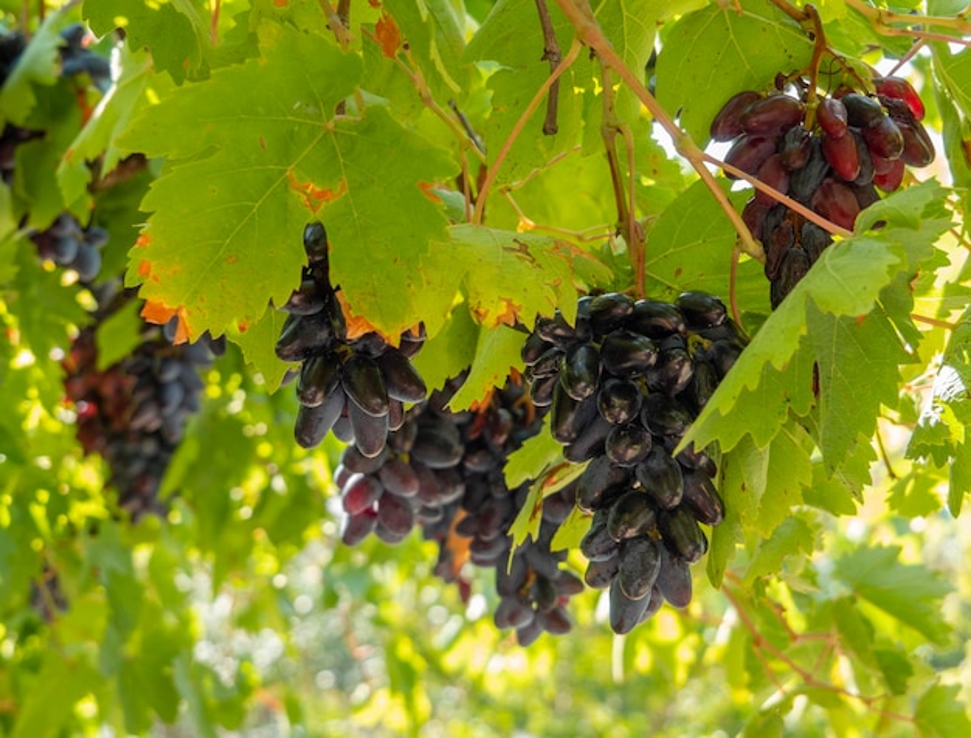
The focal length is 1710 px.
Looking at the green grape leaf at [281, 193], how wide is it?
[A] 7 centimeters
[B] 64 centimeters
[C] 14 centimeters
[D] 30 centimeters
[C] 14 centimeters
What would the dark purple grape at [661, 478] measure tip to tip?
3 centimeters
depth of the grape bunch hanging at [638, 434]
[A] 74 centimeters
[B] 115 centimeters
[A] 74 centimeters
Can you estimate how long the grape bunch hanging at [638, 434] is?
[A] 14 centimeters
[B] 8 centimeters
[A] 14 centimeters
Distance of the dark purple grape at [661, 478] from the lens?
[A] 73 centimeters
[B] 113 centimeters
[A] 73 centimeters
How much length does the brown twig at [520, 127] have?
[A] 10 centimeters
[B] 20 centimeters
[A] 10 centimeters
